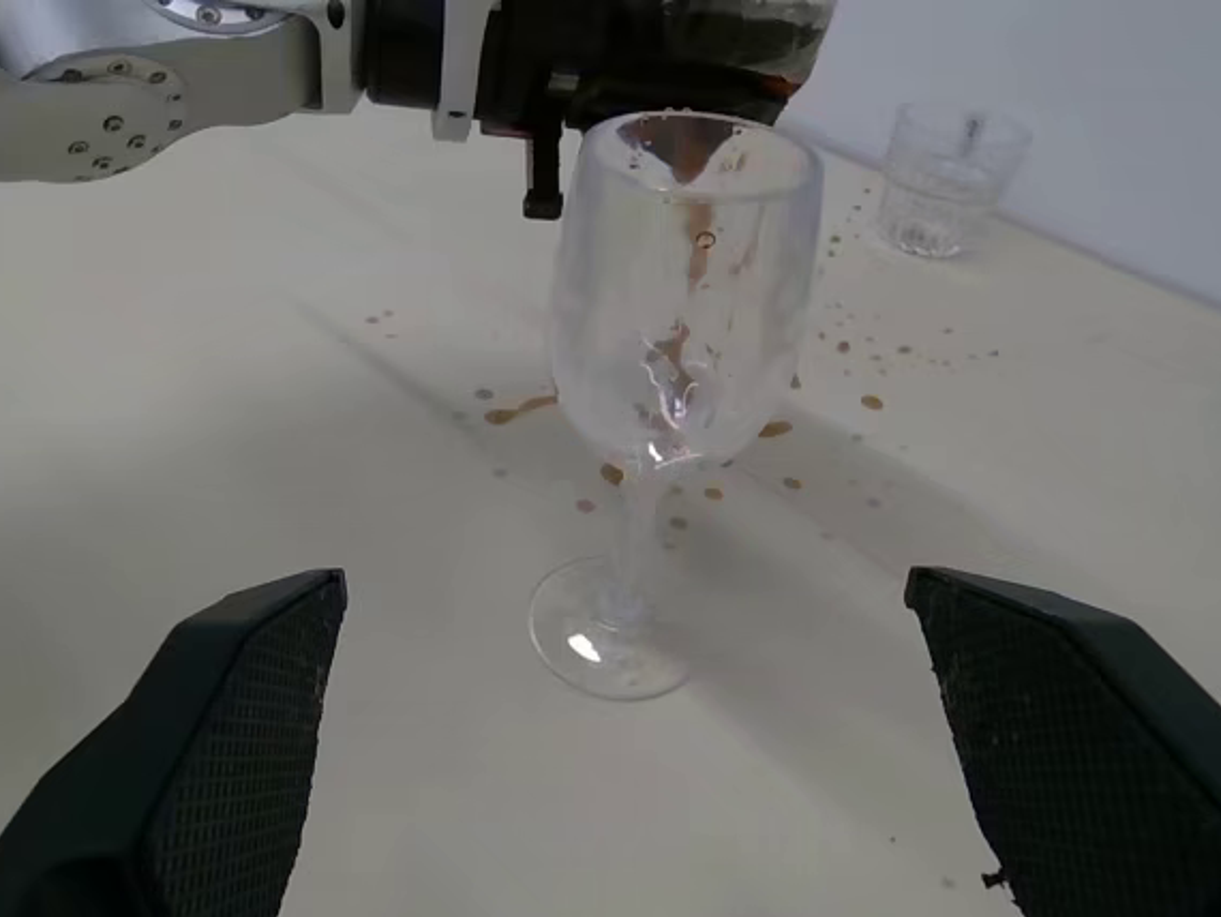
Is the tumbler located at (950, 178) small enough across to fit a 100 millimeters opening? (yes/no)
Yes.
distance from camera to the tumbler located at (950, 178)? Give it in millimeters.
542 millimeters.
